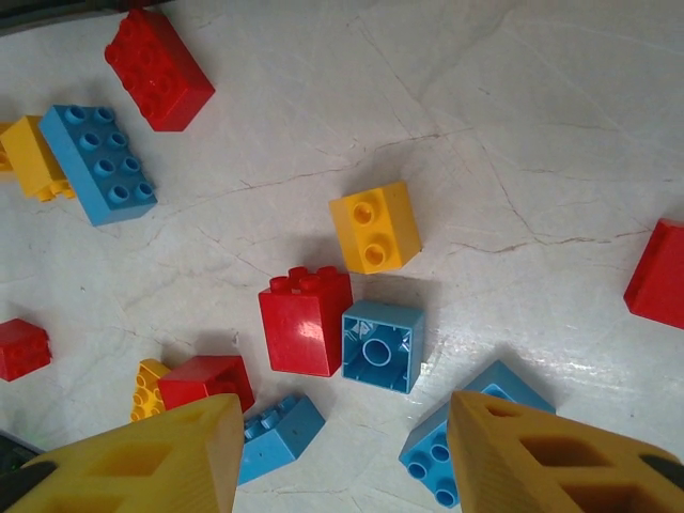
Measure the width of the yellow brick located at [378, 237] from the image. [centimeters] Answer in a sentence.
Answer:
The estimated width of the yellow brick located at [378, 237] is 3.2 cm.
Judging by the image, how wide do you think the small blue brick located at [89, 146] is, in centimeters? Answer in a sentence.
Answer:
The small blue brick located at [89, 146] has a width of 3.6 cm.
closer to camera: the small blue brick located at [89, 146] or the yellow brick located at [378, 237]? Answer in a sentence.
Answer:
Of the yellow brick located at [378, 237] and the small blue brick located at [89, 146], the one nearer the lens is the yellow brick.
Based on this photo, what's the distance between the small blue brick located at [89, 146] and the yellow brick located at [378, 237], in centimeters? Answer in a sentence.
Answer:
The distance from the small blue brick located at [89, 146] to the yellow brick located at [378, 237] is 16.7 cm.
